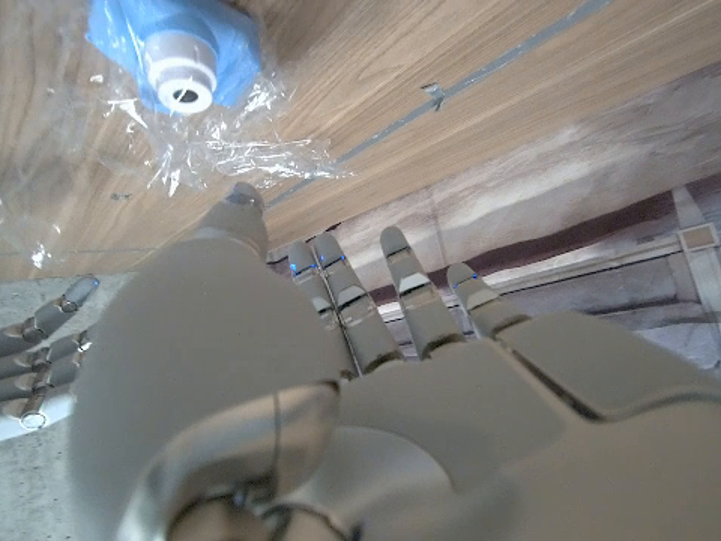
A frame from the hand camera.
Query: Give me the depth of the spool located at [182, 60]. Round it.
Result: 16 centimetres.
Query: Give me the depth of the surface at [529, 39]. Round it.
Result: 29 centimetres.
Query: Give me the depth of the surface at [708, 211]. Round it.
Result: 42 centimetres.
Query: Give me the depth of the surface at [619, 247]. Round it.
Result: 47 centimetres.
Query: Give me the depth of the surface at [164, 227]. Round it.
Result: 52 centimetres.
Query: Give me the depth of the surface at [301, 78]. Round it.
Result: 26 centimetres.
